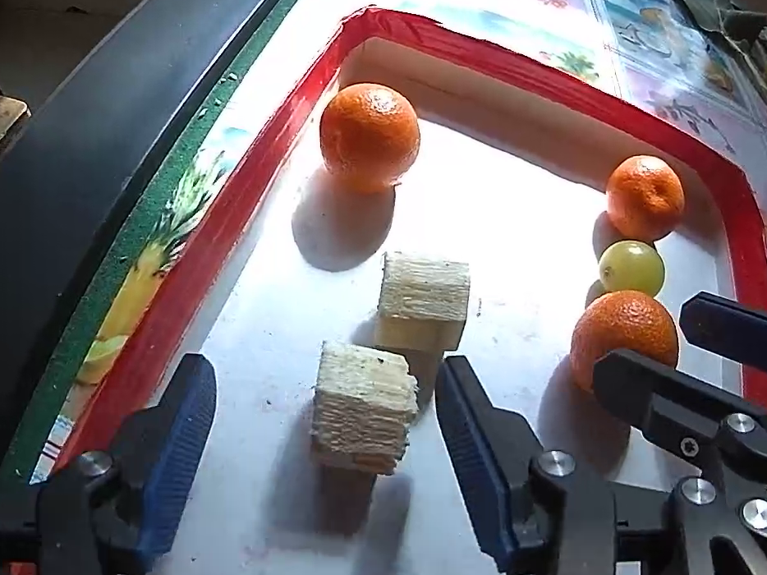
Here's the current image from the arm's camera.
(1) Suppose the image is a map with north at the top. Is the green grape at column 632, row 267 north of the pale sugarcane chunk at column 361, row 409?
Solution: yes
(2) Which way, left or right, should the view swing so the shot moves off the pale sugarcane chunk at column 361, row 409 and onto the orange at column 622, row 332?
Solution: right
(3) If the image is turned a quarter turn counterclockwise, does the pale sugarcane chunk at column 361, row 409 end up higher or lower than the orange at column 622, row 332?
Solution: lower
